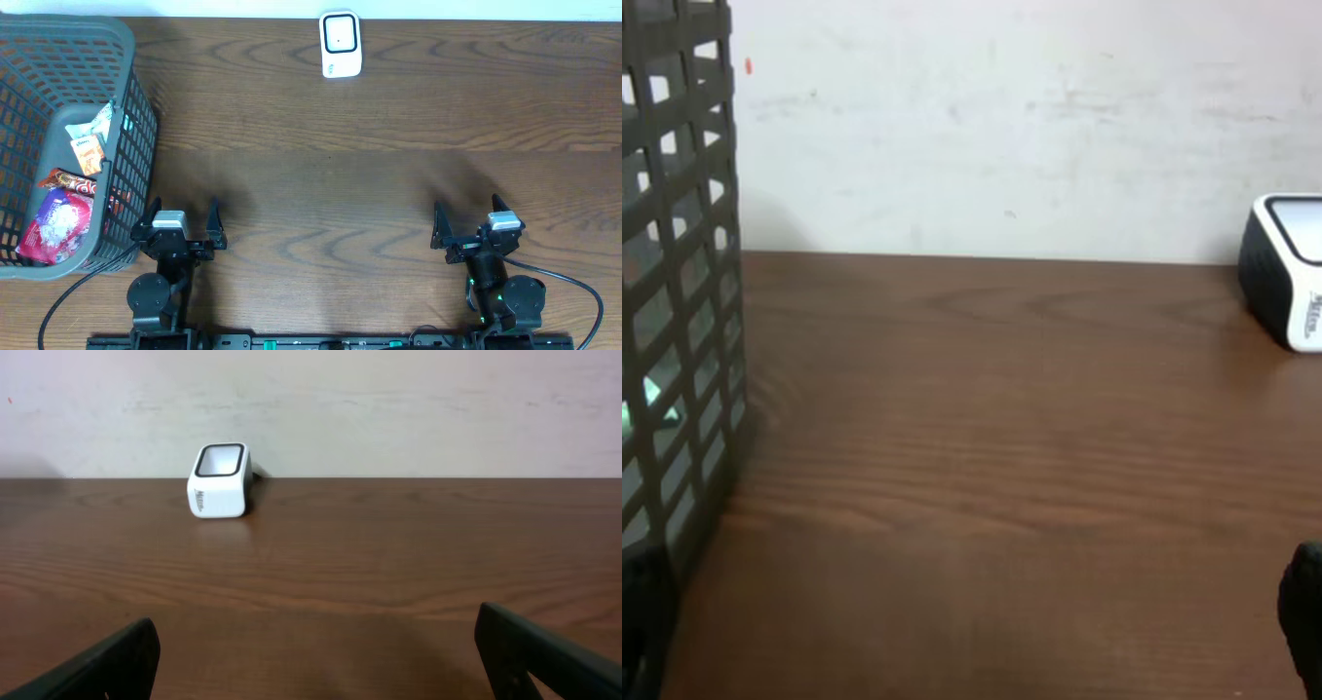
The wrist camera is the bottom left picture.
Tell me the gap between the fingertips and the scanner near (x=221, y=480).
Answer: 412 millimeters
